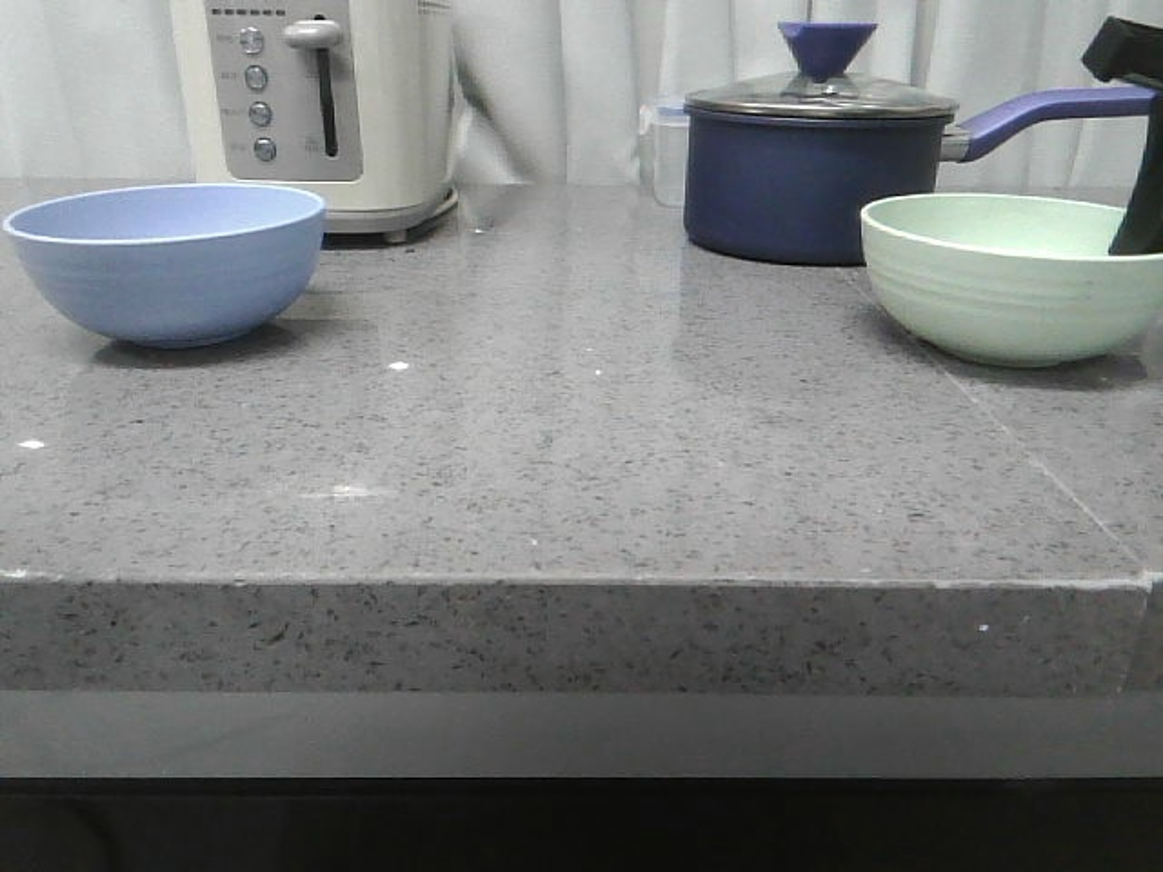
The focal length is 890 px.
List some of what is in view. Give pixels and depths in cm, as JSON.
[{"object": "blue bowl", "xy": [142, 264], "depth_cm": 35.6}, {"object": "cream white toaster", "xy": [347, 104], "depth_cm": 54.3}]
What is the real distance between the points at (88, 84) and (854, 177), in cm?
67.9
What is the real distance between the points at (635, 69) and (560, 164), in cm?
11.0
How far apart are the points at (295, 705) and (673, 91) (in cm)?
67.3
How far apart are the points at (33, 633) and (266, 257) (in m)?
0.187
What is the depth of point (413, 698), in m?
0.283
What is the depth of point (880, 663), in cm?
25.3
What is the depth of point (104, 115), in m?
0.808
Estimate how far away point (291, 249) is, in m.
0.393
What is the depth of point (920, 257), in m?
0.360
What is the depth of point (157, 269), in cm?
35.8
